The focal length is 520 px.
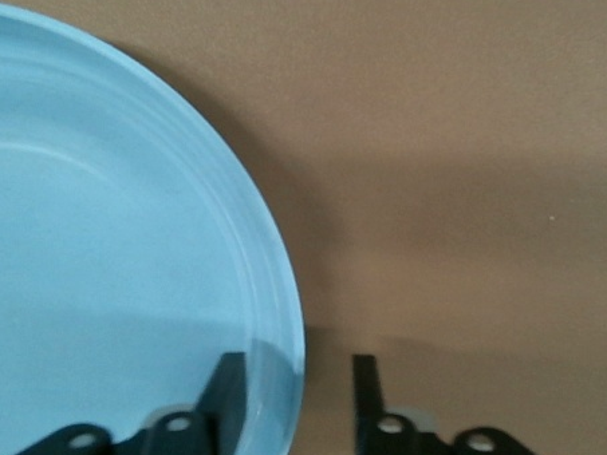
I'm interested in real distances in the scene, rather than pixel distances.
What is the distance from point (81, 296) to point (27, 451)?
70 millimetres

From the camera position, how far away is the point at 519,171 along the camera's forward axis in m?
0.162

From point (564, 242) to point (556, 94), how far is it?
0.049 metres

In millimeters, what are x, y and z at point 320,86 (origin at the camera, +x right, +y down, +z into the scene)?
(6, -44, 160)

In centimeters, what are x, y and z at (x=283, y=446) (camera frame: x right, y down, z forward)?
(-0.6, 6.8, 16.5)

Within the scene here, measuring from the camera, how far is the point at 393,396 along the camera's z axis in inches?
7.20

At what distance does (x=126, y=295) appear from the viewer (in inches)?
6.91

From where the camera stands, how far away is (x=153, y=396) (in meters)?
0.182

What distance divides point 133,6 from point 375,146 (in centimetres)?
8.6

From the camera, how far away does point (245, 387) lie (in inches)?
6.49

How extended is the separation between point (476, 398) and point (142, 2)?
17.1 centimetres

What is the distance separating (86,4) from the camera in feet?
0.522

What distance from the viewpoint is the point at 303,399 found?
18.5 cm

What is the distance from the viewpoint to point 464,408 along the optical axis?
7.17 inches

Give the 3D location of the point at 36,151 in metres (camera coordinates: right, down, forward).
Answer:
(-0.083, -0.024, 0.166)

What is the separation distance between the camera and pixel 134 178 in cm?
16.5

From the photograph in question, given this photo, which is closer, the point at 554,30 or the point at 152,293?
the point at 554,30

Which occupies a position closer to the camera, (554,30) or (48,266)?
(554,30)

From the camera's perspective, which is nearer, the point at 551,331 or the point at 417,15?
the point at 417,15

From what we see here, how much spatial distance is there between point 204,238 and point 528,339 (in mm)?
114

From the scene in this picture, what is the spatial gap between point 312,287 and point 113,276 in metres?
0.065
